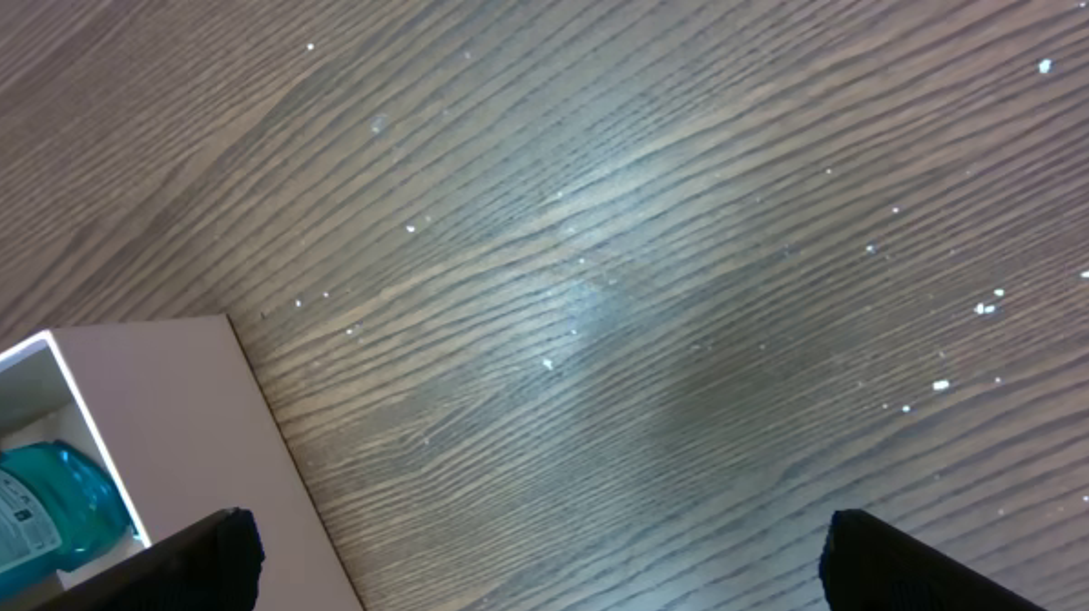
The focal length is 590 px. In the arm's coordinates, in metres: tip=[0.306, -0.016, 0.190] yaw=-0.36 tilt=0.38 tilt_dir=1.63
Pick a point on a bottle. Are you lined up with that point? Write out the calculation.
Bottle: at (41, 517)
Going straight down, the gripper lands at: (601, 363)
Gap right in the picture: about -0.292 m
Gap up in the picture: about -0.084 m
Picture right, in the arm's axes = (cos(yaw), sin(yaw)) = (cos(-0.36), sin(-0.36)) = (0.936, -0.352)
Picture up, in the arm's axes = (-sin(yaw), cos(yaw)) = (0.352, 0.936)
Move = gap right * picture right + gap up * picture up = -0.292 * (0.936, -0.352) + (-0.084) * (0.352, 0.936) = (-0.303, 0.024) m
Goal = tip + move = (0.306, -0.016) + (-0.303, 0.024) = (0.003, 0.008) m
Length of the move = sqrt((-0.303)^2 + 0.024^2) = 0.304 m
Lined up (within 0.02 m)? 0.304 >= 0.02, so no
